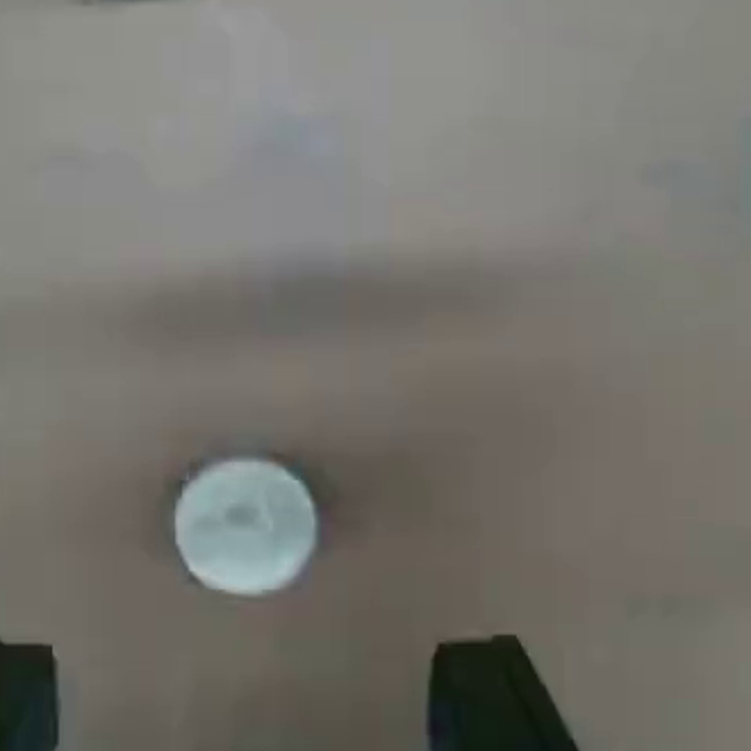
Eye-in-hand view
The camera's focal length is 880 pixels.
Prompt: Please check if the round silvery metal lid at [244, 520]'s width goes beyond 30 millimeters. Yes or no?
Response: Yes

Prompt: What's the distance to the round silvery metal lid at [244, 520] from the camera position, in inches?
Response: 14.8

